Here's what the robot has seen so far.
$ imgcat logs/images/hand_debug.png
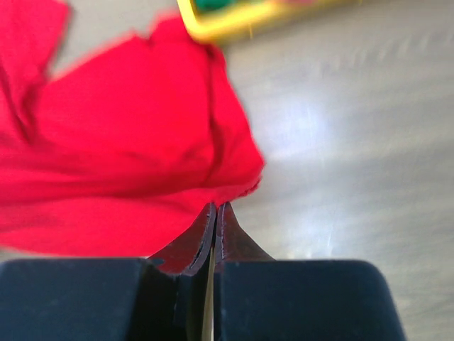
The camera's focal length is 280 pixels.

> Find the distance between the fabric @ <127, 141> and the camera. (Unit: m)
About 0.347 m
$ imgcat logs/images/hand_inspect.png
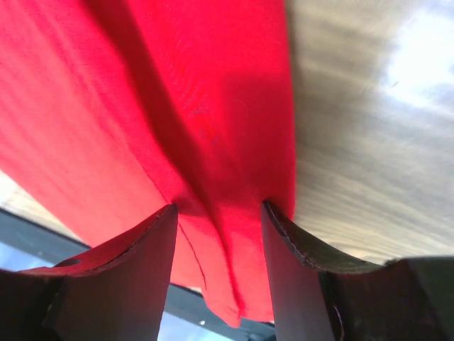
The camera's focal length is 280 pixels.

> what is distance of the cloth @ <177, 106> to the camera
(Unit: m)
About 0.112 m
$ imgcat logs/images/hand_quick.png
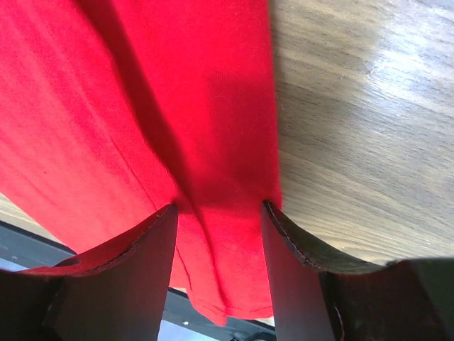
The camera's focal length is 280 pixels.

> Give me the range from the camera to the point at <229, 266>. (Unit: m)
About 0.194 m
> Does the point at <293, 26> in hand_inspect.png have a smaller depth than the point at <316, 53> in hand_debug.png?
Yes
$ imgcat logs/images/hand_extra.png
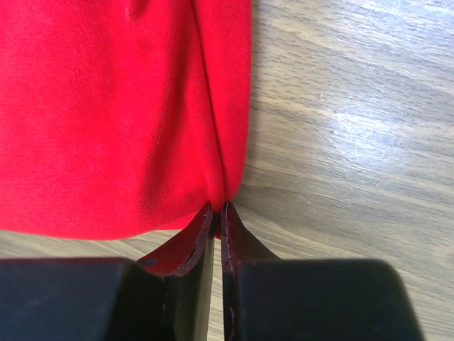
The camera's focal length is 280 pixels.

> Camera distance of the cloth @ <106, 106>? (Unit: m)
About 0.127 m
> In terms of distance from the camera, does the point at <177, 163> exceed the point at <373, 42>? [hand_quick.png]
Yes
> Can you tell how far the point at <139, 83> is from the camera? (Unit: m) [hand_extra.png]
About 0.118 m
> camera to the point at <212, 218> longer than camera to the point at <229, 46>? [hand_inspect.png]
Yes
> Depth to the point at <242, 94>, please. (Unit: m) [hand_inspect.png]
About 0.100 m
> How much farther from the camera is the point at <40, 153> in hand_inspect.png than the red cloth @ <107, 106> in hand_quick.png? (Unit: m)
0.046 m
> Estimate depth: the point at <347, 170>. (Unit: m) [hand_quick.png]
About 0.119 m
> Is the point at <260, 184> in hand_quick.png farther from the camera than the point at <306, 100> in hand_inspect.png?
Yes
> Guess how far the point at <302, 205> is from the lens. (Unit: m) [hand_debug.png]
About 0.333 m
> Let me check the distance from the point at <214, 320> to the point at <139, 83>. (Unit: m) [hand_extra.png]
About 0.097 m
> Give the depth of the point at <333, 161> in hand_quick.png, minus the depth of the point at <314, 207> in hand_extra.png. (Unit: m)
-0.024 m
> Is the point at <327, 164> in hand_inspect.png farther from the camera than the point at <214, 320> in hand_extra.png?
Yes
